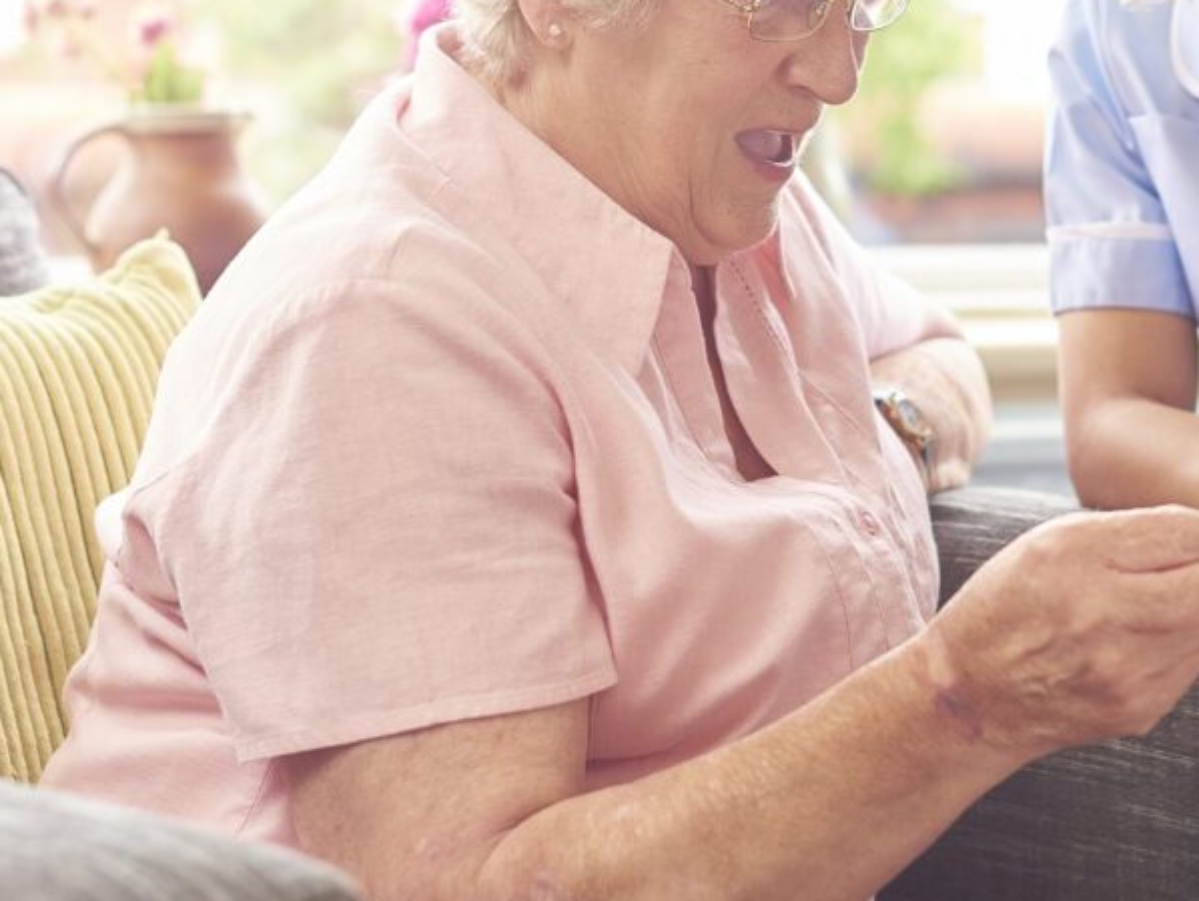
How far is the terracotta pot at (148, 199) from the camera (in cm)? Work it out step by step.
Edge pixels: (50, 200), (256, 200)
Actual span ≈ 20.1 cm
Span in the image = 256 − 50 = 206 px
Focal length ≈ 2340 px
Depth = focal length × actual span ÷ span in the image = 2340 × 20.1 ÷ 206 = 228.3 cm
